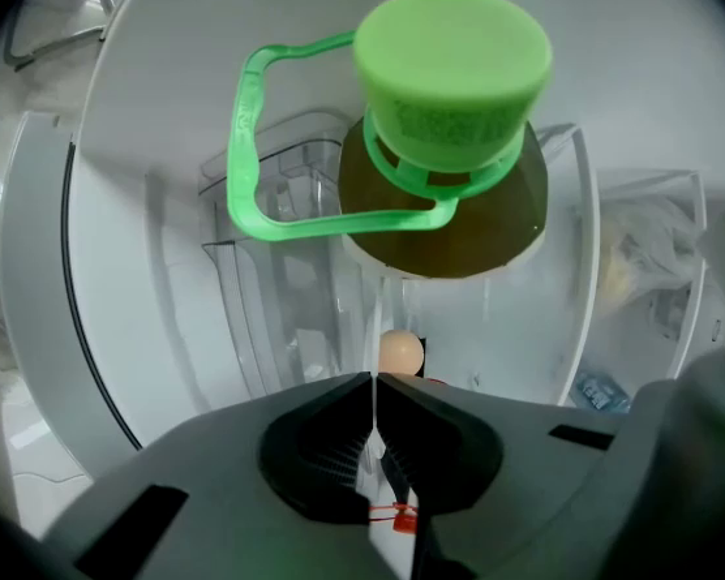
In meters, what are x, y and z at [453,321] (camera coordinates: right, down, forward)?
(0.194, 0.070, 0.397)

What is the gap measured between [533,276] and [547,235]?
90 millimetres

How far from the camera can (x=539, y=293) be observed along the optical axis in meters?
0.322

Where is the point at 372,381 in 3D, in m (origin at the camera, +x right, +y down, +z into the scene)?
(0.005, 0.049, 0.101)

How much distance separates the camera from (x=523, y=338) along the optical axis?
13.94 inches

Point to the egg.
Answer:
[400,352]

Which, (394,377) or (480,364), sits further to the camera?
(480,364)

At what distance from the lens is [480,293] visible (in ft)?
1.209

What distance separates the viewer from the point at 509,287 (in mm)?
344

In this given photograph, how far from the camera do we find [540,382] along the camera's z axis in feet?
1.025

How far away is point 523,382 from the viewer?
0.332 m

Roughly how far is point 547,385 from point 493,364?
0.423 feet

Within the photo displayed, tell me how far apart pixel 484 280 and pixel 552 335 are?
21.5cm

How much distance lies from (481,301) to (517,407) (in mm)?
372

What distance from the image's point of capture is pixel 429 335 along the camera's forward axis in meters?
0.417

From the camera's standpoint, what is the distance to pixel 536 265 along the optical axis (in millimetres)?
312
